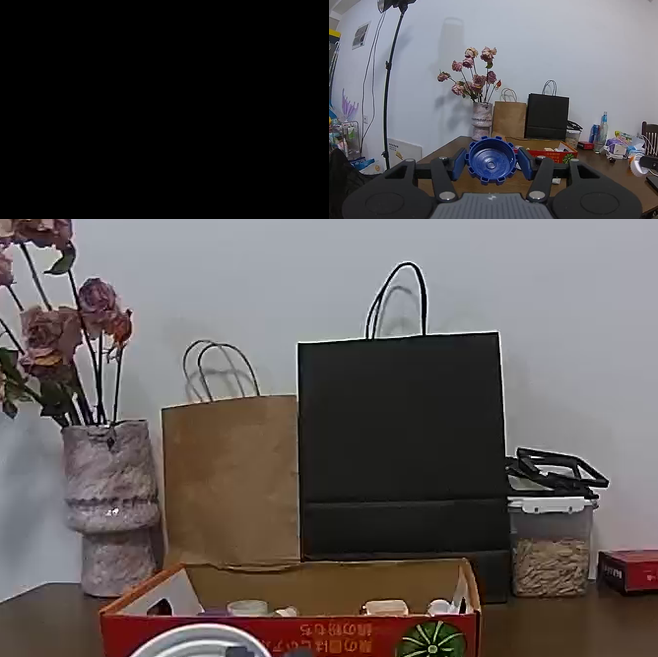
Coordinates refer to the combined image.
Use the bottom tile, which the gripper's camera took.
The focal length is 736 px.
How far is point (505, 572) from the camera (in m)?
0.85
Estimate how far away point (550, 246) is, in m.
0.90
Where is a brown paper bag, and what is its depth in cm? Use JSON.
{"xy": [232, 477], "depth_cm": 98.4}
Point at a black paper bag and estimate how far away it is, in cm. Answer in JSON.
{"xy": [399, 447], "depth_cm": 87.7}
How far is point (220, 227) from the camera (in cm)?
102.0
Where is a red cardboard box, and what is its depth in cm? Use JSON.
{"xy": [365, 649], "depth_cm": 59.0}
